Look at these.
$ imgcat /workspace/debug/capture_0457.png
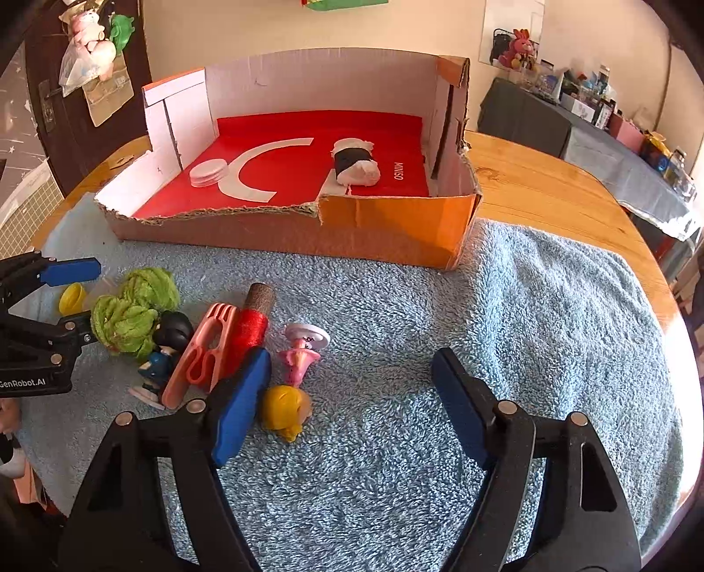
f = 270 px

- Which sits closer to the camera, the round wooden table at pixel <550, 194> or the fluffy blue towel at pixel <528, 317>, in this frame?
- The fluffy blue towel
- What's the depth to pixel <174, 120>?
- Around 21.5 cm
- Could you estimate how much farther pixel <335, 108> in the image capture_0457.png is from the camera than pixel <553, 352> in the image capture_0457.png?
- Around 14.9 cm
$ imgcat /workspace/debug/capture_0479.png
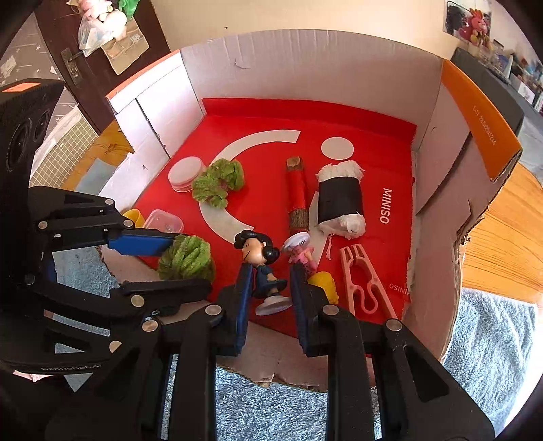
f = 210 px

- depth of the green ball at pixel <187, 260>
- Around 13.2 cm
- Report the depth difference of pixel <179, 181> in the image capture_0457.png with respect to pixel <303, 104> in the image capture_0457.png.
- Around -3.5 cm
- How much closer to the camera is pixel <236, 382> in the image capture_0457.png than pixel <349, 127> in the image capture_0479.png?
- 11.2 cm
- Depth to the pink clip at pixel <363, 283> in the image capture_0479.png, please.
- Around 12.4 cm
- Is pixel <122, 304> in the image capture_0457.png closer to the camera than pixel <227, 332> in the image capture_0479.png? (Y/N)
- N
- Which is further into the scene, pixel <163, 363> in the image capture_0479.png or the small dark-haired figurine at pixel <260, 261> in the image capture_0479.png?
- The small dark-haired figurine at pixel <260, 261> in the image capture_0479.png
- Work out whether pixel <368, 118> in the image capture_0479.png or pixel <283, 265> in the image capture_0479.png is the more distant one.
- Pixel <368, 118> in the image capture_0479.png
